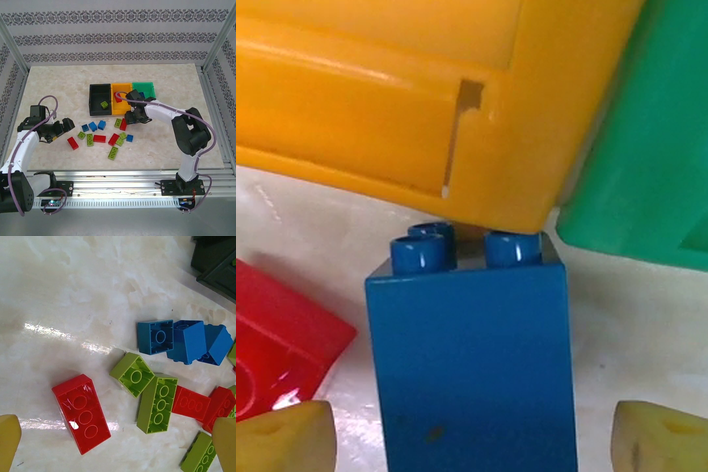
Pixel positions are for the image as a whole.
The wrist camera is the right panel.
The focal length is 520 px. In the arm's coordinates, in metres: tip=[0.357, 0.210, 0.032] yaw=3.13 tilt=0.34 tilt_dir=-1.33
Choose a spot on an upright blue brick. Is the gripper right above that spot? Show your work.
Upright blue brick: pixel (471, 371)
Where the gripper would land: (474, 427)
Gap right in the picture: about 0.000 m
Gap up in the picture: about 0.015 m
Picture right, in the arm's axes = (cos(yaw), sin(yaw)) = (cos(3.13), sin(3.13)) = (-1.000, 0.012)
Picture up, in the arm's axes = (-sin(yaw), cos(yaw)) = (-0.012, -1.000)
Move = gap right * picture right + gap up * picture up = 0.000 * (-1.000, 0.012) + 0.015 * (-0.012, -1.000) = (0.000, -0.015) m
Target = tip + move = (0.357, 0.210) + (0.000, -0.015) = (0.357, 0.195) m
Distance to move = sqrt(0.000^2 + (-0.015)^2) = 0.015 m
Lined up (within 0.02 m)? 0.015 < 0.02, so yes
